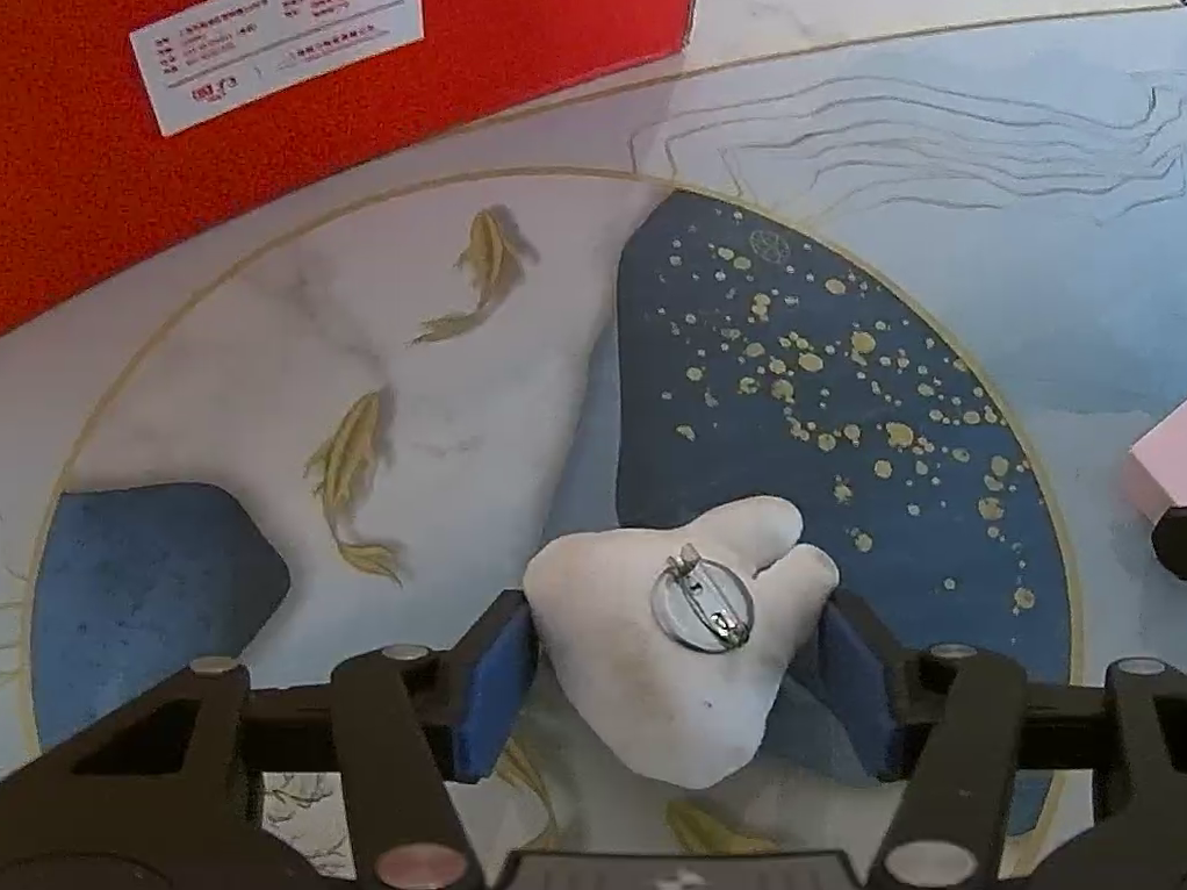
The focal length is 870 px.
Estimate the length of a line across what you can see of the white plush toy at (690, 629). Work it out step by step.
Physical size ≈ 4.4 cm
Edge pixels: (670, 530), (721, 777)
Apparent size = sqrt((721 - 670)^2 + (777 - 530)^2) = 252 px
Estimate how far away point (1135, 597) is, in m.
0.188
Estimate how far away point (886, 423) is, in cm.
21.2
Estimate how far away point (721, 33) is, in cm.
31.3
